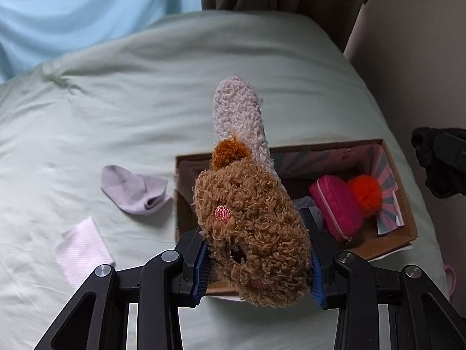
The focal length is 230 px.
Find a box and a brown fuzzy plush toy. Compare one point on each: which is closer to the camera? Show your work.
Box: pixel (385, 233), depth ~ 32.2 cm
Brown fuzzy plush toy: pixel (253, 229), depth ~ 7.7 cm
Compare the depths: 7.7 < 32.2
Closer to the camera: brown fuzzy plush toy
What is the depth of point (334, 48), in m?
0.56
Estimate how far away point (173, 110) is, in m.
0.43
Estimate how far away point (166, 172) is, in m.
0.38
